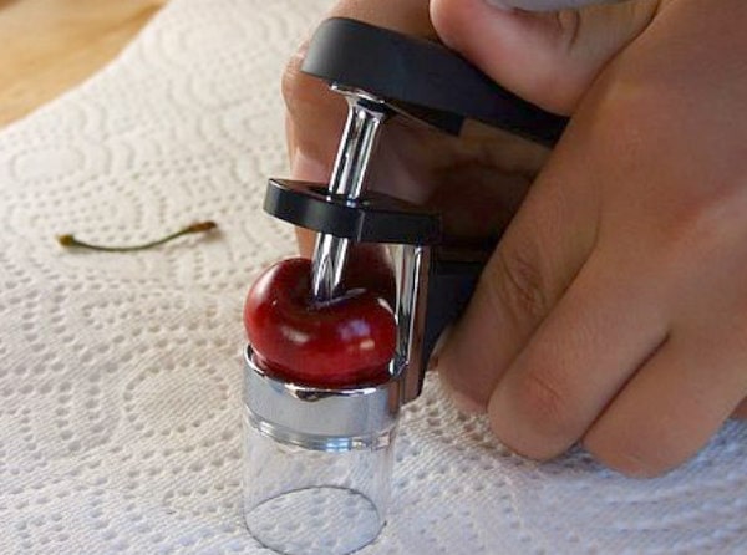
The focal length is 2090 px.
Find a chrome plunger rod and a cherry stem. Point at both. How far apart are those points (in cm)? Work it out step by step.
Chrome plunger rod: at (346, 187), depth ≈ 35.9 cm
Cherry stem: at (142, 247), depth ≈ 48.2 cm
Difference across the image ≈ 4.9 cm
Depth difference = 48.2 - 35.9 = 12.3 cm
Distance = √(difference across the image² + depth difference²) = √(4.9² + 12.3²) = 13.2 cm
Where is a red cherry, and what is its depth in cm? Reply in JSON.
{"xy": [318, 330], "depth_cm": 35.5}
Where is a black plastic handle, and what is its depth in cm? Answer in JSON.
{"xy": [422, 80], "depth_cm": 35.7}
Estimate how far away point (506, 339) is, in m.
0.40
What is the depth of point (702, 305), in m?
0.37
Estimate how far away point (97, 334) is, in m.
0.43
